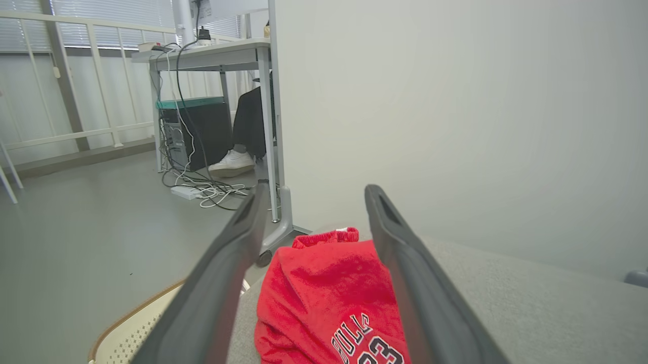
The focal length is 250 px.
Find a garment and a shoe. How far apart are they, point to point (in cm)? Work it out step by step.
Garment: pixel (327, 309), depth ≈ 25.2 cm
Shoe: pixel (235, 165), depth ≈ 156.5 cm
Difference in the image plane ≈ 60.6 cm
Depth difference = 156.5 - 25.2 = 131.3 cm
Total distance = √(difference in the image plane² + depth difference²) = √(60.6² + 131.3²) = 144.6 cm
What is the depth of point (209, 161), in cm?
178.5
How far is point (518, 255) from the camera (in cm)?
60.8
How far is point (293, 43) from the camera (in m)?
0.744
